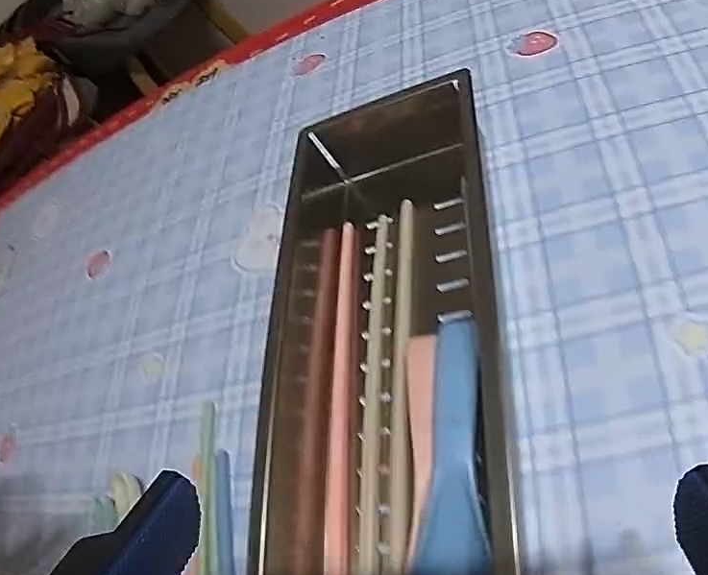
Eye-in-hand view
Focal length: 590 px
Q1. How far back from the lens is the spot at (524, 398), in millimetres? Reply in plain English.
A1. The distance from the camera to the spot at (524, 398) is 213mm.

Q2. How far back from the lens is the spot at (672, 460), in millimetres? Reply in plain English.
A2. The distance from the camera to the spot at (672, 460) is 172mm.

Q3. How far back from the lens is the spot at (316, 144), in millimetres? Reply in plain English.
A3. The distance from the camera to the spot at (316, 144) is 306mm.

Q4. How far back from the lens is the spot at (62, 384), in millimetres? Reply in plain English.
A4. The distance from the camera to the spot at (62, 384) is 382mm.

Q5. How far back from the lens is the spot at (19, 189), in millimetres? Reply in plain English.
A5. The distance from the camera to the spot at (19, 189) is 664mm.

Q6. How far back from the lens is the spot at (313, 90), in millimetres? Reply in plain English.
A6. The distance from the camera to the spot at (313, 90) is 406mm.

